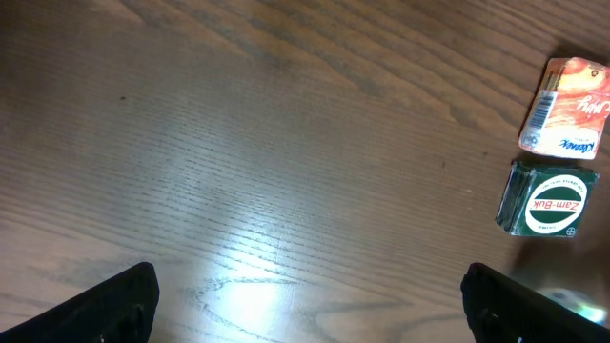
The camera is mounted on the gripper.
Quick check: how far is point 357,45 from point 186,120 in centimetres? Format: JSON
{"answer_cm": 14.3}
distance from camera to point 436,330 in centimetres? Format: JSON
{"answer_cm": 32.8}
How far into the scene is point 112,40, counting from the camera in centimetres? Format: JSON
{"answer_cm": 21.8}
